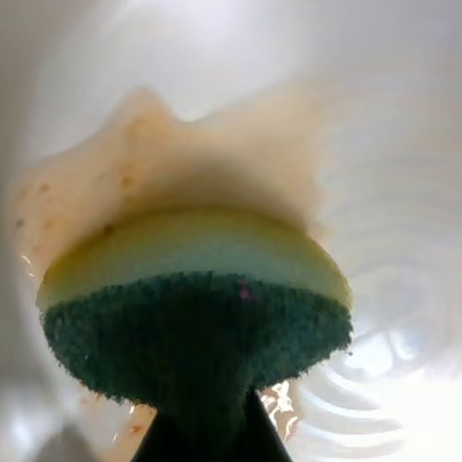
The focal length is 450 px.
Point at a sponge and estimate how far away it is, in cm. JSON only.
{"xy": [194, 303], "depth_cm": 7.1}
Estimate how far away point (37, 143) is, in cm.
7.6
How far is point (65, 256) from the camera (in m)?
0.083
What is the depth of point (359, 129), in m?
0.083
